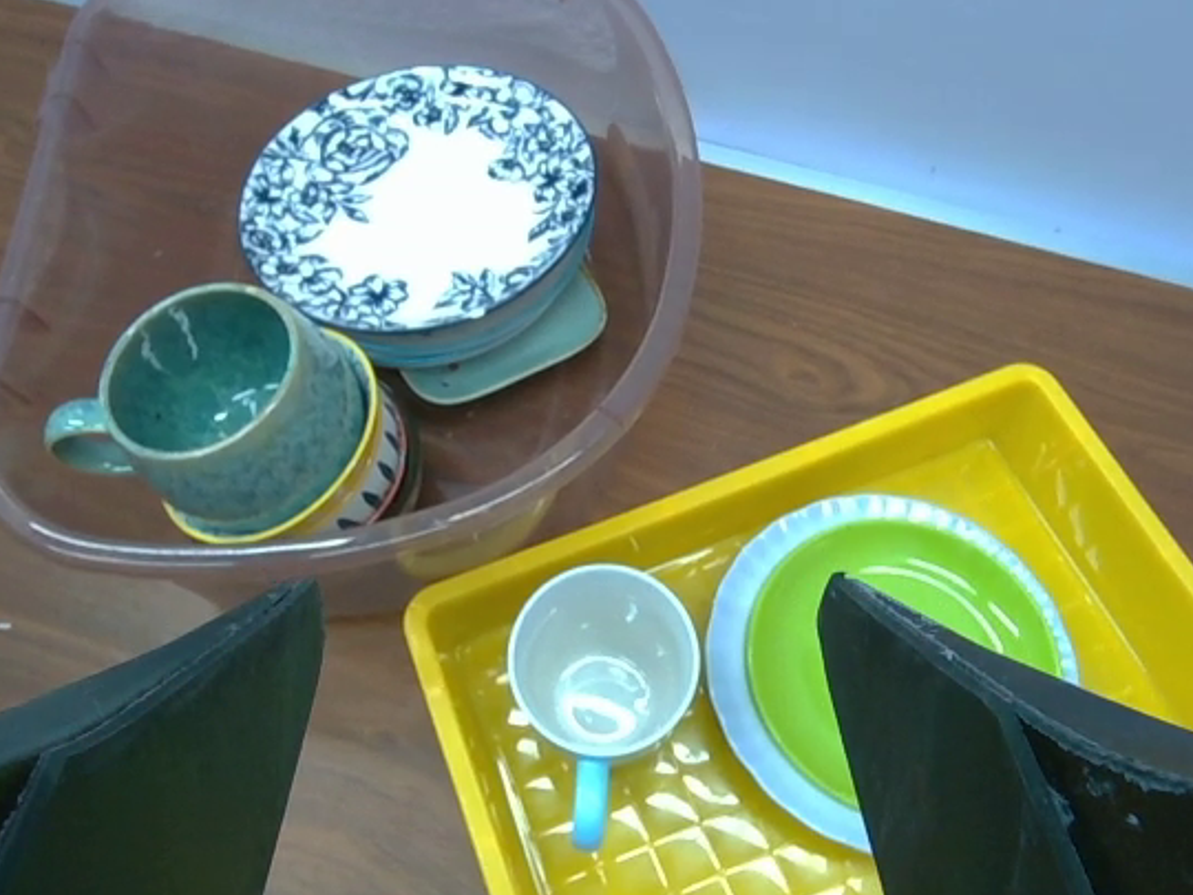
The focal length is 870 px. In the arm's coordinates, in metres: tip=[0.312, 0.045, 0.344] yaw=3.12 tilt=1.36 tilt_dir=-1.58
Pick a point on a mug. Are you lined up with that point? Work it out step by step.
Mug: at (606, 653)
Going straight down, the gripper lands at: (598, 795)
Error right in the picture ≈ 0.005 m
Error up in the picture ≈ 0.062 m
Picture right, in the arm's axes = (cos(yaw), sin(yaw)) = (cos(3.12), sin(3.12)) = (-1.000, 0.022)
Picture up, in the arm's axes = (-sin(yaw), cos(yaw)) = (-0.022, -1.000)
Move = error right × picture right + error up × picture up = 0.005 × (-1.000, 0.022) + 0.062 × (-0.022, -1.000) = (-0.006, -0.062) m
Target = tip + move = (0.312, 0.045) + (-0.006, -0.062) = (0.306, -0.017) m
Length of the move = √((-0.006)² + (-0.062)²) = 0.062 m
Lined up (within 0.02 m)? 0.062 ≥ 0.02, so no
